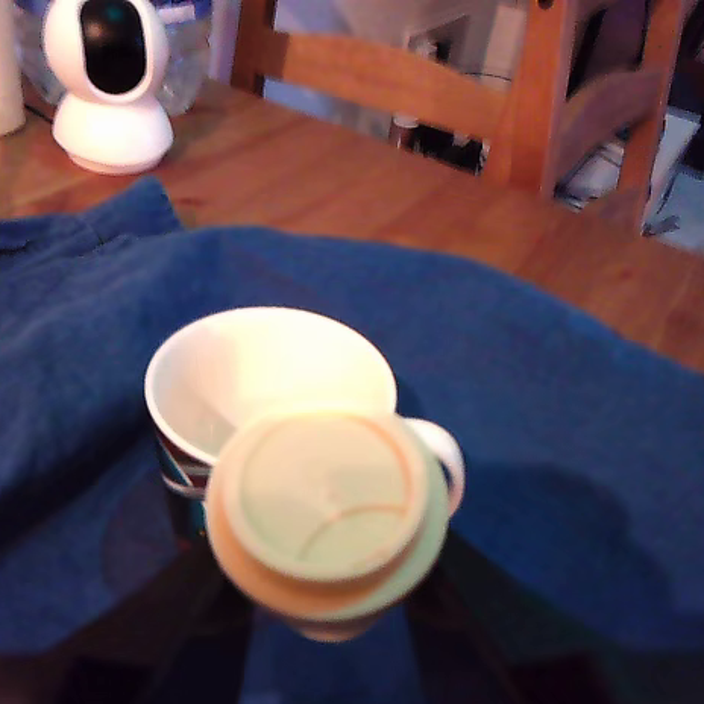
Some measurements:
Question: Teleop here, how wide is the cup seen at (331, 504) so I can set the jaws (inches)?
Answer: 1.3

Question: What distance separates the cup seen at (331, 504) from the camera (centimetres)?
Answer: 9.3

